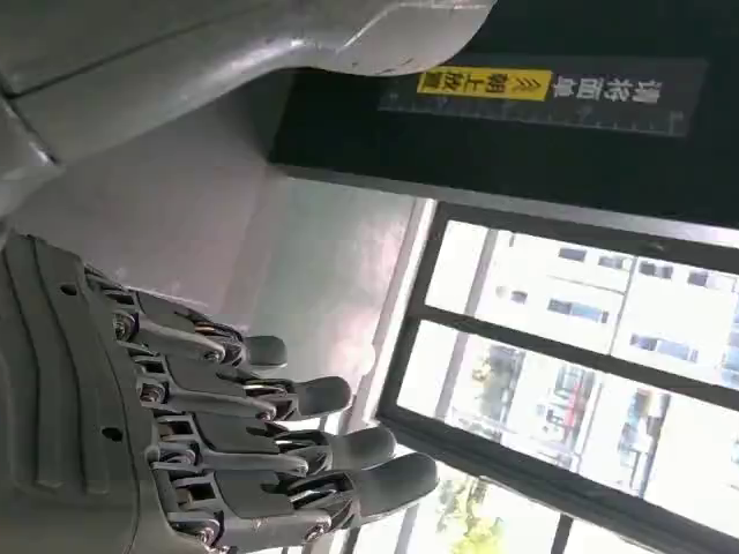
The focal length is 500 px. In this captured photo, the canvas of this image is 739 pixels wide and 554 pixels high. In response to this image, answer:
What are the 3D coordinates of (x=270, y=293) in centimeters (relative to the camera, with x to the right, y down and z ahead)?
(-9.5, 1.6, 47.3)

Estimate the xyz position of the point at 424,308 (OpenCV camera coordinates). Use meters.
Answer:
(0.270, 0.160, 2.543)

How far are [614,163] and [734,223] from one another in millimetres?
70

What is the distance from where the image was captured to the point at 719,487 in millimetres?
2038

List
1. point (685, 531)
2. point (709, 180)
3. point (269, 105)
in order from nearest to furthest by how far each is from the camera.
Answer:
point (709, 180) < point (269, 105) < point (685, 531)

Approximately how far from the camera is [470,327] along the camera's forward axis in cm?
247.2

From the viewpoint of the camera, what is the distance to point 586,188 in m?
0.32

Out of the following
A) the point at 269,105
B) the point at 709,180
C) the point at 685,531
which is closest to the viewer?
the point at 709,180

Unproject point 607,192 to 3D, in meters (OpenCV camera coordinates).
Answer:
(0.144, -0.052, 0.313)

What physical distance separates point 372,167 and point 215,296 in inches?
6.42

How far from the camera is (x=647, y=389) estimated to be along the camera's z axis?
2.21m

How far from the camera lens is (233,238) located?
0.41 meters

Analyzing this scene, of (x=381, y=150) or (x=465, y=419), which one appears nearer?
(x=381, y=150)

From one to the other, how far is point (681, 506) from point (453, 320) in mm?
1177

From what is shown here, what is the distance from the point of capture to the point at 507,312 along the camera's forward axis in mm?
2507

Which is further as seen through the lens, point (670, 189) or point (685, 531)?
point (685, 531)

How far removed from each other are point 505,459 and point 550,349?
1.786ft

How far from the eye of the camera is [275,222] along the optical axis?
0.45m

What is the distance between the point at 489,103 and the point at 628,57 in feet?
0.28

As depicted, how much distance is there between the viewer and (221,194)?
1.251ft

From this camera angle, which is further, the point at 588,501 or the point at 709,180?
the point at 588,501

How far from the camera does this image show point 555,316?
2.43 meters

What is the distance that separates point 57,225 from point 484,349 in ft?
7.77
